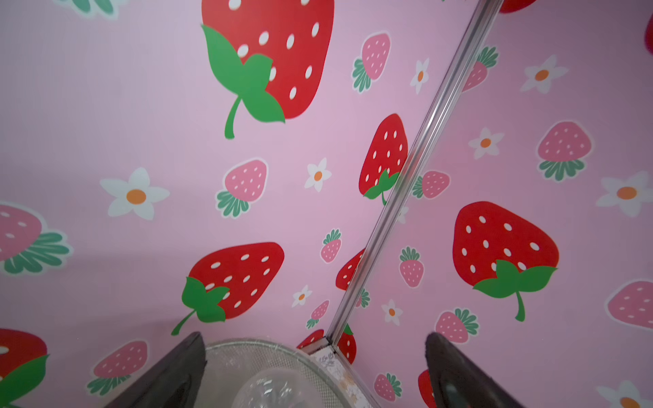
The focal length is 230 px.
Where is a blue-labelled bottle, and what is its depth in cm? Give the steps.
Location: (275, 388)
Endpoints: (241, 387), (316, 387)
Size in pixels = 316 - 241 = 75 px
Actual size ≈ 9.8 cm
Depth = focal length · actual size / size in pixels = 230 · 9.8 / 75 = 30.1 cm
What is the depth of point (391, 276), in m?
0.64
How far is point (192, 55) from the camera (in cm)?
24.9
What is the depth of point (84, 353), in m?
0.31
